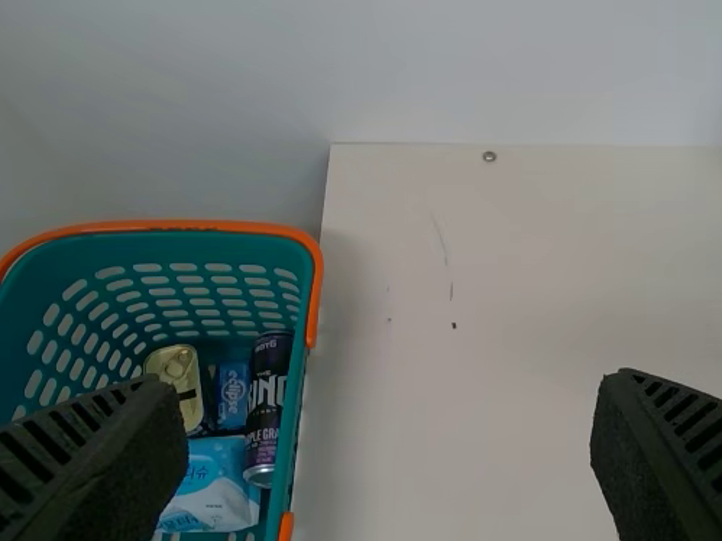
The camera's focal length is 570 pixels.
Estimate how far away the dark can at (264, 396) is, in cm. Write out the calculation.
Physical size: about 15.7 cm
Endpoints: (252, 482), (274, 332)
Size in the image = sqrt((274 - 252)^2 + (482 - 332)^2) = 152 px
Distance = focal length * physical size / size in the image = 570 * 15.7 / 152 = 58.9 cm
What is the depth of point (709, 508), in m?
0.078
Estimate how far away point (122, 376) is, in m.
0.591
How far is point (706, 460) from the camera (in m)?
0.087
